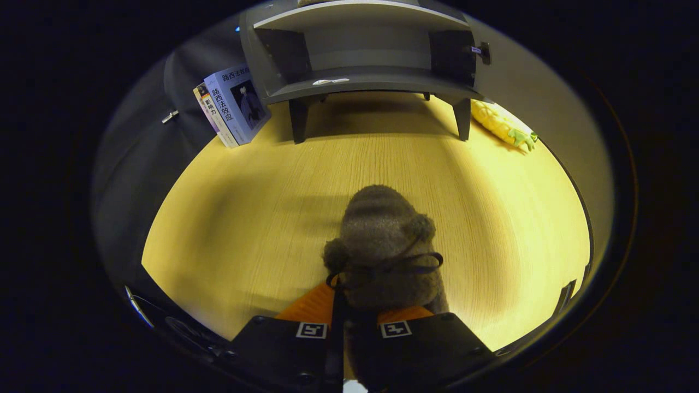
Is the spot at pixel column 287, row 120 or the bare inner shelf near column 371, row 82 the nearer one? the bare inner shelf near column 371, row 82
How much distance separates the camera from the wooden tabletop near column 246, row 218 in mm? 111 mm
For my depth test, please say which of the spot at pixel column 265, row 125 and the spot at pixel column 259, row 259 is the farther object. the spot at pixel column 265, row 125
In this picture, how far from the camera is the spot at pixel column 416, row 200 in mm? 104 mm
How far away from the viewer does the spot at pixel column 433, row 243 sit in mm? 87 mm
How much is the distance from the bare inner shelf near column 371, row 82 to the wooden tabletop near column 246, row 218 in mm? 137 mm
